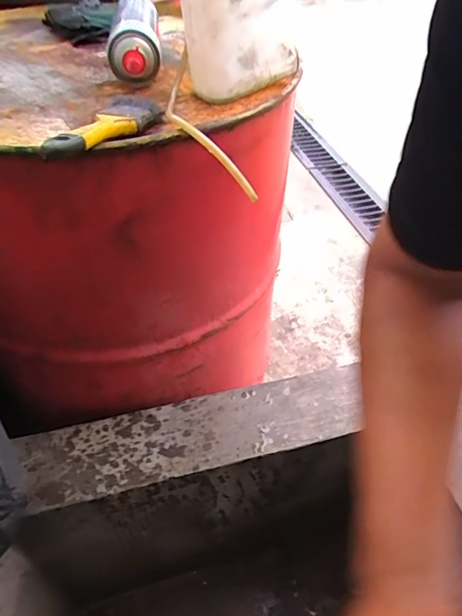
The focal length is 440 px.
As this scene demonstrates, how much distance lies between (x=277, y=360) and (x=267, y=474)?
2.254 ft

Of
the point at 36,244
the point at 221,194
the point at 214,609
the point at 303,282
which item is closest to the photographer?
the point at 36,244

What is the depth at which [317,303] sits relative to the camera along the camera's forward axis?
1.528 metres

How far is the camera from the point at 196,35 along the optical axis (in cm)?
47.6

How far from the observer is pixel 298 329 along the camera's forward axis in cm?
144.0

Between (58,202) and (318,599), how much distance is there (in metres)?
0.894

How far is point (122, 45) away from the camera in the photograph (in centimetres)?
50.8

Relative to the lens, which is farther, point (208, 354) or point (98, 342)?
point (208, 354)

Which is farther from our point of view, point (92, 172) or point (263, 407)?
point (263, 407)

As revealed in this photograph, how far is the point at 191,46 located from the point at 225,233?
0.680 ft

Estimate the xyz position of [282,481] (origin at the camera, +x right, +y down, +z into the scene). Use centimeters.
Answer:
(8.4, 28.4, 71.3)

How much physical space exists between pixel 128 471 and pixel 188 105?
478 millimetres

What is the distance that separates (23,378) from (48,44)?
0.487 m

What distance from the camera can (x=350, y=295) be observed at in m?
1.564

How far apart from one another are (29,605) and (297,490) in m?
0.435

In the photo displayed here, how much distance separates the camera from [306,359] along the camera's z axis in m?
1.347

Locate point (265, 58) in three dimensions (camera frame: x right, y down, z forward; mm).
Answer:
(40, -283, 509)

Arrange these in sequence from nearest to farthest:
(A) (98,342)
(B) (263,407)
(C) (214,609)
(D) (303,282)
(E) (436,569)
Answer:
1. (E) (436,569)
2. (A) (98,342)
3. (B) (263,407)
4. (C) (214,609)
5. (D) (303,282)

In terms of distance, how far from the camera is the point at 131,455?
62.2 cm

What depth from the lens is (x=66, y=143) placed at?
35.3cm

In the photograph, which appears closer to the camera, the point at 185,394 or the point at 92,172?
the point at 92,172

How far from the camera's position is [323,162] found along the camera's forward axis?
2.345 meters

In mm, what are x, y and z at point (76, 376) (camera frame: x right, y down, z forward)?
(-221, 99, 630)
